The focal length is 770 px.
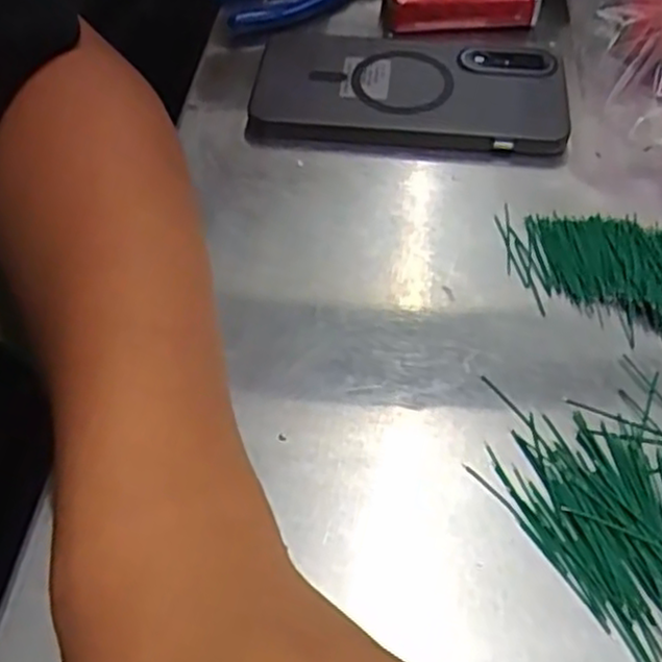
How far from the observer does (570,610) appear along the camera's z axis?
249mm

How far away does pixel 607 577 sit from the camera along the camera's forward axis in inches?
9.99

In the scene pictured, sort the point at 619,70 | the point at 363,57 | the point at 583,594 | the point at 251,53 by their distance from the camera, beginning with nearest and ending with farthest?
the point at 583,594 → the point at 619,70 → the point at 363,57 → the point at 251,53

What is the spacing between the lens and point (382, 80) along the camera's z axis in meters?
0.402

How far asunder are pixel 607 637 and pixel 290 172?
0.245m

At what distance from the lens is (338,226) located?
354mm

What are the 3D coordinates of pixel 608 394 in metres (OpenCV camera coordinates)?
(0.109, 0.025, 0.298)

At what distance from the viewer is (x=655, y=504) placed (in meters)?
0.268

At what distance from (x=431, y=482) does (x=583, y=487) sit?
0.177 ft

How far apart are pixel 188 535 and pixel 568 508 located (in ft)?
0.462

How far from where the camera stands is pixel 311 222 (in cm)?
35.7

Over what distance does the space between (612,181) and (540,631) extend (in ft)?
0.809

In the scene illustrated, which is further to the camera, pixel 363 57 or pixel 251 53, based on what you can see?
pixel 251 53

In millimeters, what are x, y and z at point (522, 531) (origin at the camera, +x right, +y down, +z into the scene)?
(67, 69, 265)

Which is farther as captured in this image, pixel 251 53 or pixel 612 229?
pixel 251 53

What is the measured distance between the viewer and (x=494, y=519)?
10.60 inches

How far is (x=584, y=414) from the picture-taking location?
29.4 cm

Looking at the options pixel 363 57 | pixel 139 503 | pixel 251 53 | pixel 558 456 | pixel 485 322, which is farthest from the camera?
pixel 251 53

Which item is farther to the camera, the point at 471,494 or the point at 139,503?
the point at 471,494

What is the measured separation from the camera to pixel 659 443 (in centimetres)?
28.3

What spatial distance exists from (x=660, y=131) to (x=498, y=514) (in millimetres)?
226

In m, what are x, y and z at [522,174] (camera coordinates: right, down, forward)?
(0.098, -0.080, 0.386)

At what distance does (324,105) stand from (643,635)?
11.00 inches
